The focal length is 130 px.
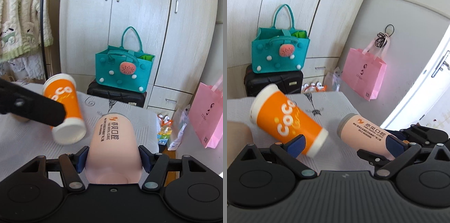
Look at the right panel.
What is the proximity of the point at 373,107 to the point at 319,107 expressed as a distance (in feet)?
2.000

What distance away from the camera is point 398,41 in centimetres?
61.0

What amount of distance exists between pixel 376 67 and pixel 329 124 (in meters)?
0.533

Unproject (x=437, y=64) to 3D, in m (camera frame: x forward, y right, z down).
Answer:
(0.534, 0.573, -0.269)

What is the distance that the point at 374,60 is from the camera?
696mm

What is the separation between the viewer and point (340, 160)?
0.251 m

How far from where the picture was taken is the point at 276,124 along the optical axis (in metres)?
0.191

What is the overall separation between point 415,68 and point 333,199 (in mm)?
717

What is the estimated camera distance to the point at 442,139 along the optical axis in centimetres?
15.2

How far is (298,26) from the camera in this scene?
63.7 centimetres

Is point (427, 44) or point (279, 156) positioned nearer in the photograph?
point (279, 156)

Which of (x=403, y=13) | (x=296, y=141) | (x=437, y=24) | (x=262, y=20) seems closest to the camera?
(x=296, y=141)

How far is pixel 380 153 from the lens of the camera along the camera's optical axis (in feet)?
0.616

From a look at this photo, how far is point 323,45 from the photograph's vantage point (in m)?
0.870

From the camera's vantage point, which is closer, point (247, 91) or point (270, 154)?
point (270, 154)

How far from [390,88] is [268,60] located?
707 mm

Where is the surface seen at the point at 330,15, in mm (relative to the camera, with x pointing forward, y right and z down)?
(684, -65, -646)

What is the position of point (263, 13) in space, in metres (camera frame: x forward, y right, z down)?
(0.444, -0.416, -0.516)

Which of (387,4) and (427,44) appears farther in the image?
(387,4)

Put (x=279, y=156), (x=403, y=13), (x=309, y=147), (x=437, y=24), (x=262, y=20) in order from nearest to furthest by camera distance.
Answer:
(x=279, y=156) → (x=309, y=147) → (x=437, y=24) → (x=262, y=20) → (x=403, y=13)

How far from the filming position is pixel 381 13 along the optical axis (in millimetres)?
638

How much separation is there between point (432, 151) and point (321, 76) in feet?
3.691

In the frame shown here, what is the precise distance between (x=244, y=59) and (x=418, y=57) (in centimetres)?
100.4
